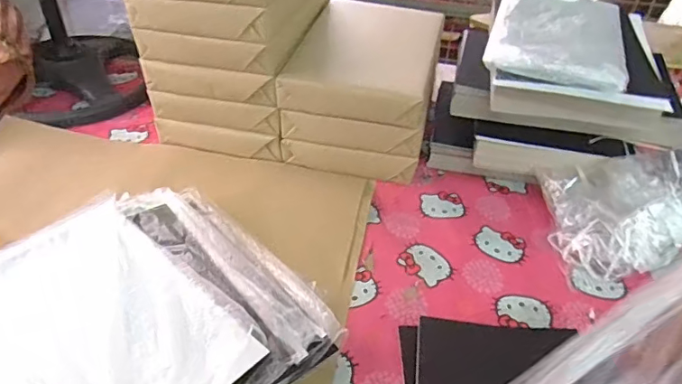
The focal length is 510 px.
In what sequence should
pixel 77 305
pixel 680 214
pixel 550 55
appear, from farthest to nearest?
pixel 550 55 > pixel 680 214 > pixel 77 305

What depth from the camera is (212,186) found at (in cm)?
101.0

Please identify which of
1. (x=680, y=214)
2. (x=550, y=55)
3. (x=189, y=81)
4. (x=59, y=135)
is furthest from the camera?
(x=59, y=135)

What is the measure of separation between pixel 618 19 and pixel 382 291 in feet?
2.236

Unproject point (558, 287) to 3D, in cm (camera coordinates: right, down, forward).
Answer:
(33.6, 14.8, 78.9)

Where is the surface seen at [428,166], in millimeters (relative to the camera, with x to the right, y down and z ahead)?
(172, -50, 1010)

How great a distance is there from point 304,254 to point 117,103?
0.599 metres

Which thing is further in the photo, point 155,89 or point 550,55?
point 155,89

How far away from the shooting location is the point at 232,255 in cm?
74.2

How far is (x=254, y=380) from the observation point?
1.973 ft

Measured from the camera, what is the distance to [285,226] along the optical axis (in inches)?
40.99

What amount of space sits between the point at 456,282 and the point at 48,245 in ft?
1.979

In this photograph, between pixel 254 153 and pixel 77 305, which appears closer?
pixel 77 305

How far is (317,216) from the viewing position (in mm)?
1028

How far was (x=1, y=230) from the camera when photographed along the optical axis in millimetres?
845

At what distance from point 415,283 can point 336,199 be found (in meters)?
0.285

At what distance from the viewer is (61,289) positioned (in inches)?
26.60

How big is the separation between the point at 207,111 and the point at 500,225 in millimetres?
577

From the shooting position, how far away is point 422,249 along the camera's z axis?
0.834 metres

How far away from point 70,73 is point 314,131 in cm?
62.3

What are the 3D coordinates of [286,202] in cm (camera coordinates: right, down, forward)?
(-11.0, 2.2, 102.8)

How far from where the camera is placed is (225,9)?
0.832 meters

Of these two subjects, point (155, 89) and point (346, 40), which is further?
point (346, 40)
